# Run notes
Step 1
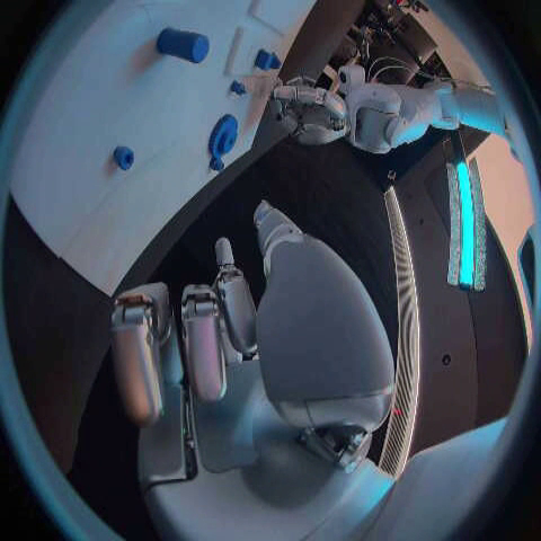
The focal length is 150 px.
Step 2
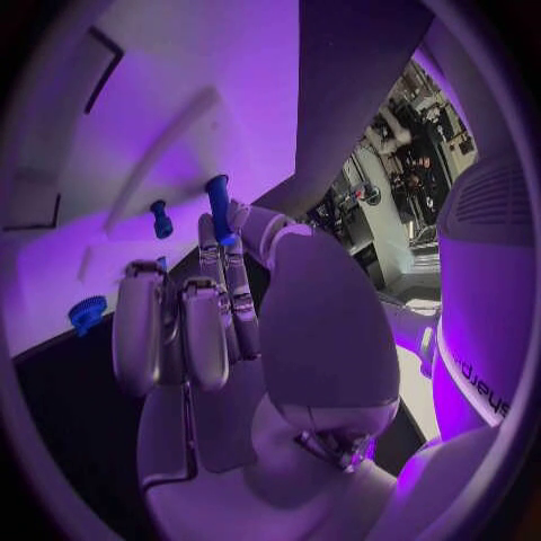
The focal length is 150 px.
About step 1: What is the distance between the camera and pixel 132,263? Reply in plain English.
About 16.6 cm.

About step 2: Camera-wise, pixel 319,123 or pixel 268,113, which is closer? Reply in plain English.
Pixel 268,113 is in front.

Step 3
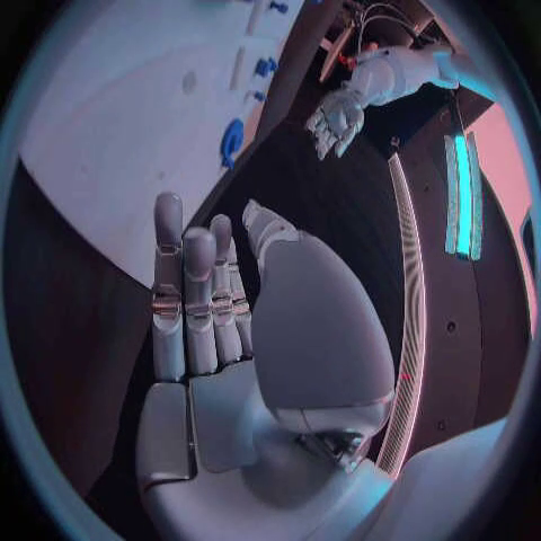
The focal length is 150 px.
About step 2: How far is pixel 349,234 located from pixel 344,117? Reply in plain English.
Estimated: 134.7 cm.

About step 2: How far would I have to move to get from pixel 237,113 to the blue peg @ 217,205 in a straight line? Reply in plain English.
Roughly 5.9 cm.

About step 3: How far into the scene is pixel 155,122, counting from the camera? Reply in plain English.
Estimated at 8.4 cm.

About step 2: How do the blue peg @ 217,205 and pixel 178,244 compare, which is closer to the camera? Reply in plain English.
The blue peg @ 217,205.

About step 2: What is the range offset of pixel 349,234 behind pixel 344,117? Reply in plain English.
Approximately 115.9 cm.

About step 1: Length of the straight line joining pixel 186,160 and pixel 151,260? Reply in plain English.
That's roughly 15.3 cm.

